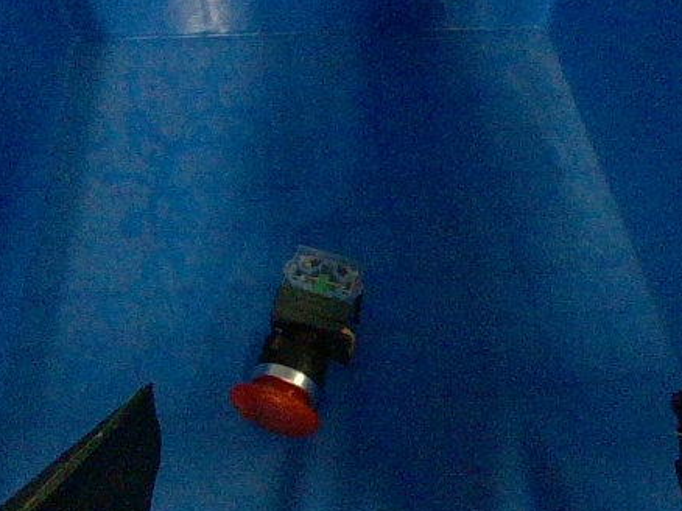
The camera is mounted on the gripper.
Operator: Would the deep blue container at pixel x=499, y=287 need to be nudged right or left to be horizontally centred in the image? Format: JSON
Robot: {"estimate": "left"}
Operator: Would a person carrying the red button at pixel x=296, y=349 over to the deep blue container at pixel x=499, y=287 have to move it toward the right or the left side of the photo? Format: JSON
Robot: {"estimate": "right"}
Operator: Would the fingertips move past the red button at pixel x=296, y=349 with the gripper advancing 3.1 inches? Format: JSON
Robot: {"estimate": false}
